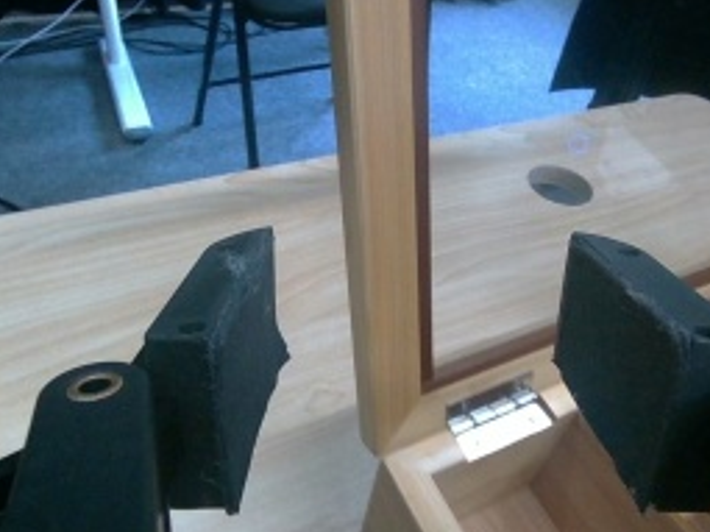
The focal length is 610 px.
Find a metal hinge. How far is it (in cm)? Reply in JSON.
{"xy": [491, 413], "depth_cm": 21.7}
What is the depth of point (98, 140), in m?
1.42
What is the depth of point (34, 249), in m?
0.35
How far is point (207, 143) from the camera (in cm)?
145.4
